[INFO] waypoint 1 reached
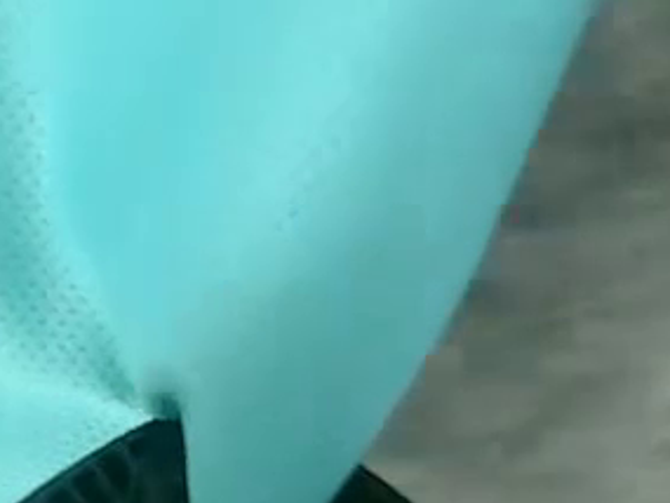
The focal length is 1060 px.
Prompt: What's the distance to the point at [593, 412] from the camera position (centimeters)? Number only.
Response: 17.1

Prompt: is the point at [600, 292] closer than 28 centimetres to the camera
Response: Yes

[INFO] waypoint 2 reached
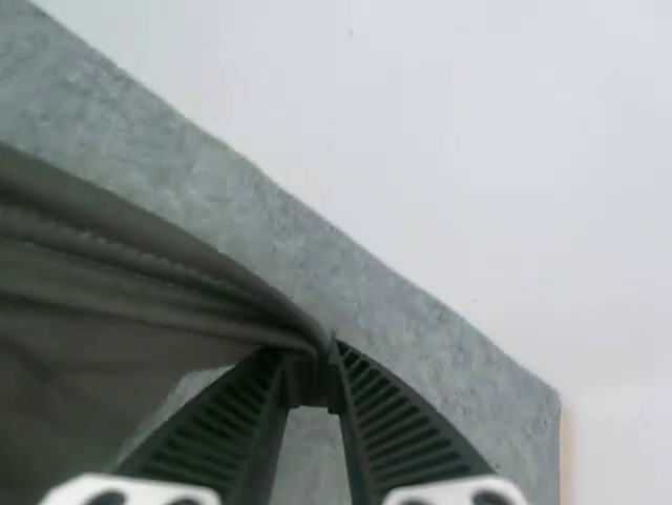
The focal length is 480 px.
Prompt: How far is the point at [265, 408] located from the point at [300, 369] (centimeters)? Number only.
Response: 2.4

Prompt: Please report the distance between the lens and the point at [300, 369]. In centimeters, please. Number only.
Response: 12.1

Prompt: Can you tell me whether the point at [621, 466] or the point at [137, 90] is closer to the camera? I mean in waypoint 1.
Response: point at [137, 90]

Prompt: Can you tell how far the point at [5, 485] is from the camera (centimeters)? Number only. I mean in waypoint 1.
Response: 15.5

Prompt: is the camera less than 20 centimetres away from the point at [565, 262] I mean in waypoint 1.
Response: Yes

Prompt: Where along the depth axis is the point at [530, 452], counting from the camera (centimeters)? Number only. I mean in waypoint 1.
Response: 17.5

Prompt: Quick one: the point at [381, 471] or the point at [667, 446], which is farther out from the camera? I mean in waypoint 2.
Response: point at [667, 446]

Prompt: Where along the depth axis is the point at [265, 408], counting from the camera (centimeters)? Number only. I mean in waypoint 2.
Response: 9.8

